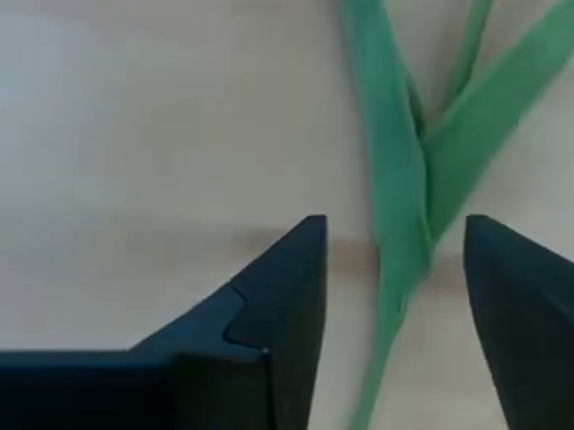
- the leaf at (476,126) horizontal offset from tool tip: 20 mm right
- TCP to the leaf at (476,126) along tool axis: 34 mm
